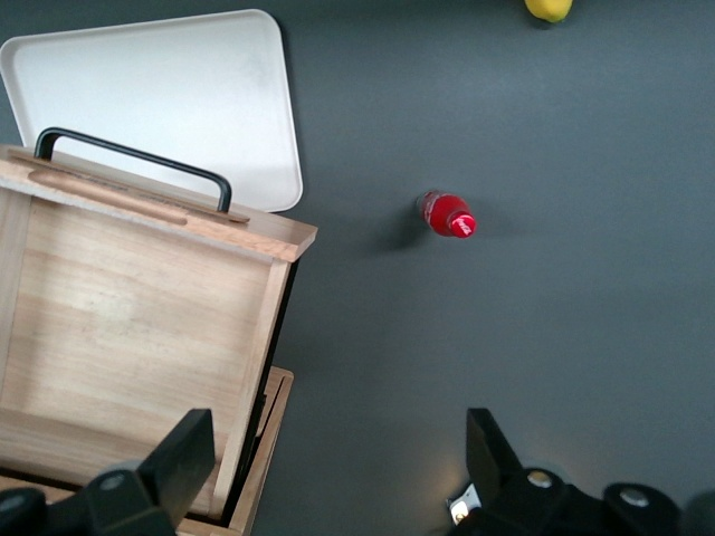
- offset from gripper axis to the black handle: 0.253 m left and 0.139 m up.
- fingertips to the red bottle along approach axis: 0.357 m.
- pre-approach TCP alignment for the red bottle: 0.103 m right and 0.074 m up.
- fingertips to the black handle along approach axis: 0.221 m.
